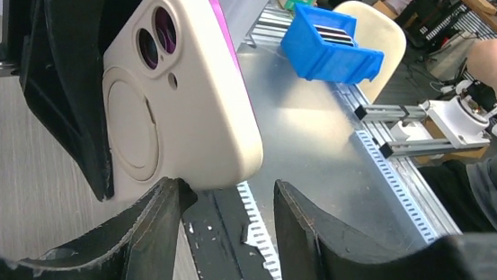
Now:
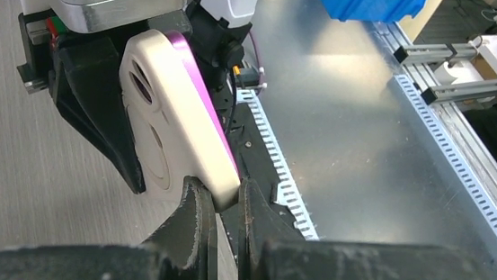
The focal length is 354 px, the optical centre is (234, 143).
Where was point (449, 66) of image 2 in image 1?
[403, 125]
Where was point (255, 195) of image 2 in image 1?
on the gripper
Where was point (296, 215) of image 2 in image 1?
[265, 256]
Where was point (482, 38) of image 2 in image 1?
[429, 102]
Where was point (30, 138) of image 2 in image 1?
[5, 169]
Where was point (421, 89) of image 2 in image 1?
[380, 144]
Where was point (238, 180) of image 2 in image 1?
moved
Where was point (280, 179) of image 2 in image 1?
[251, 221]
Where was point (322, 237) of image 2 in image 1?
hidden
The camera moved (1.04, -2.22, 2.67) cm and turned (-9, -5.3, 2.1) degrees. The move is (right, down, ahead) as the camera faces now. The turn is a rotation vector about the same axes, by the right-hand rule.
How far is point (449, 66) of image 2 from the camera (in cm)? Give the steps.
In image 1: (403, 125)
Lens distortion: small
With the camera's turn undone = (403, 125) rotated by (9, 5.3, -2.1) degrees = (448, 59)
Disparity in y = 59 - 66 = -7 px, too small to triangulate
Depth by eye: about 79.4 cm
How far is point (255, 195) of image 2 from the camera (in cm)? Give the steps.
In image 1: it moves with the camera, so can't triangulate
Depth by eye: about 11.9 cm
